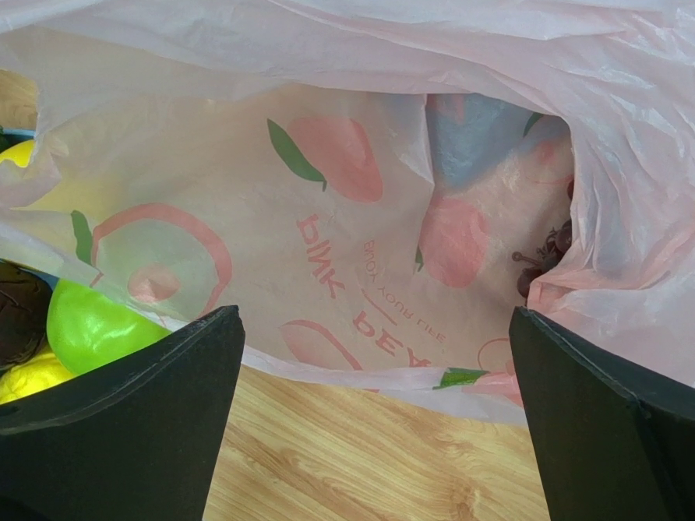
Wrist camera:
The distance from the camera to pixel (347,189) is 33 centimetres.
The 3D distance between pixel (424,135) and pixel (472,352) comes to 17 centimetres.
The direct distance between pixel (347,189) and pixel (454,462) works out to 23 centimetres.
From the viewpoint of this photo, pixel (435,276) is 37 centimetres away.
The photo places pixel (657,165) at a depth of 24 centimetres.
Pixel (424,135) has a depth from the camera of 33 centimetres.
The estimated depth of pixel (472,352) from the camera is 38 centimetres.
